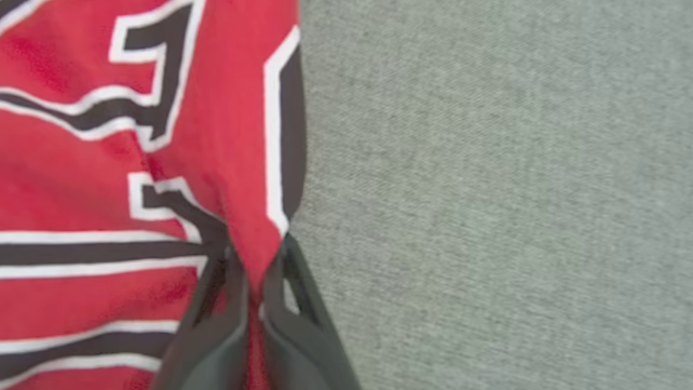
Question: What is the distance between the camera and the point at (361, 347)?
Options: 14.1 centimeters | 86.1 centimeters | 47.2 centimeters | 25.8 centimeters
Answer: 14.1 centimeters

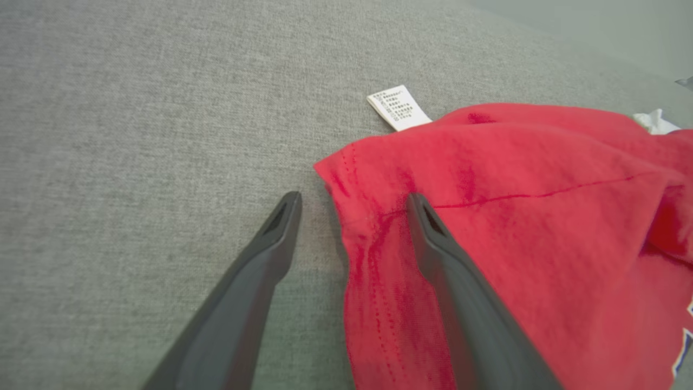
Question: What is the distance between the camera and the point at (342, 290)?
Options: 42.5 centimeters | 21.0 centimeters | 10.3 centimeters
Answer: 10.3 centimeters

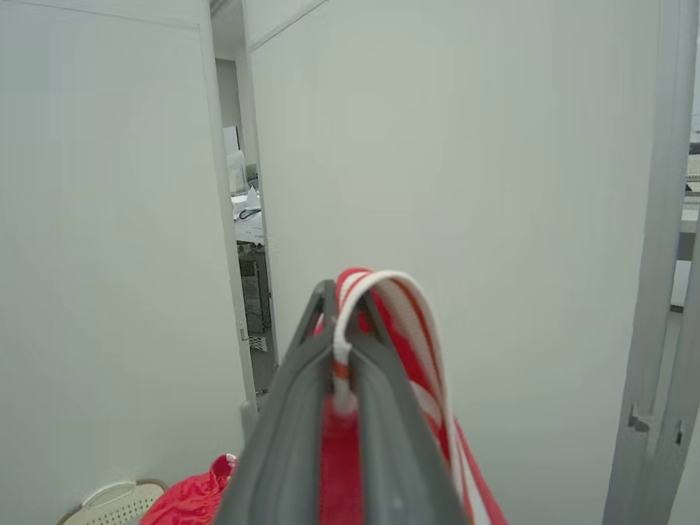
Question: What is the distance between the camera and the point at (28, 190)?
Options: 55.7 centimeters | 102.5 centimeters | 188.6 centimeters | 30.3 centimeters
Answer: 55.7 centimeters

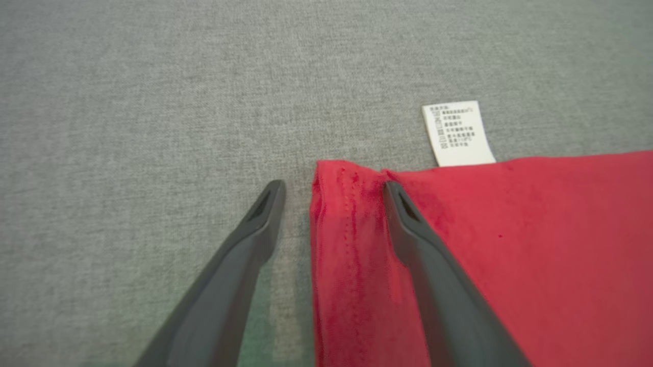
Question: What is the distance between the camera and the care label @ (458, 135)?
Options: 11.0 centimeters | 2.8 centimeters | 5.5 centimeters
Answer: 11.0 centimeters

